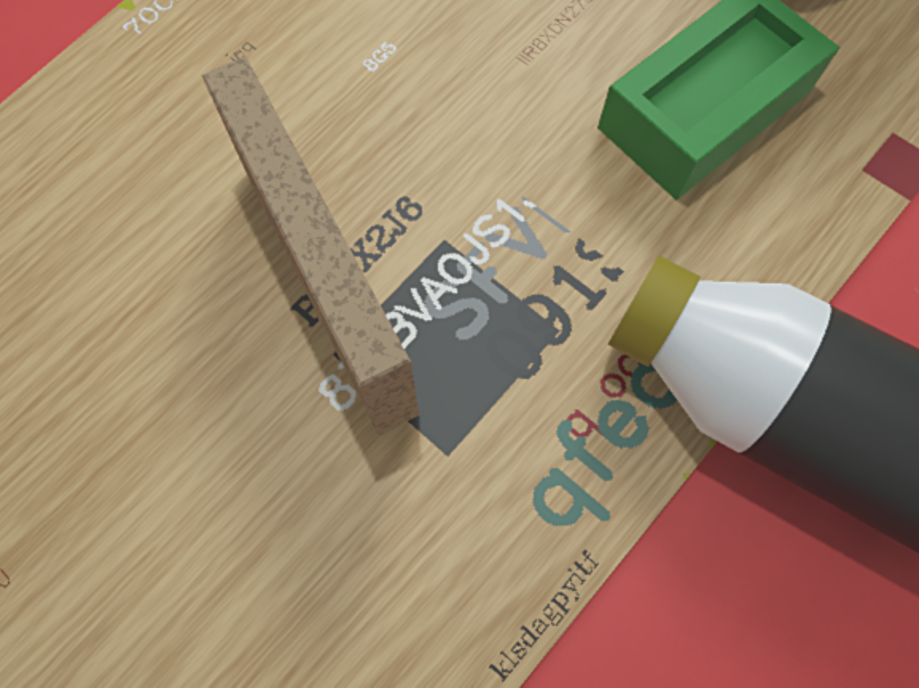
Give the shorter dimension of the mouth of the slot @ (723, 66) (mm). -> 19
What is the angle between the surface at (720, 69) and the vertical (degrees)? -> 90
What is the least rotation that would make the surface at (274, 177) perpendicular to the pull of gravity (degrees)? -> 0
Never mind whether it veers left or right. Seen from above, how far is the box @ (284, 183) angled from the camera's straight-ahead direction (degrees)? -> 30
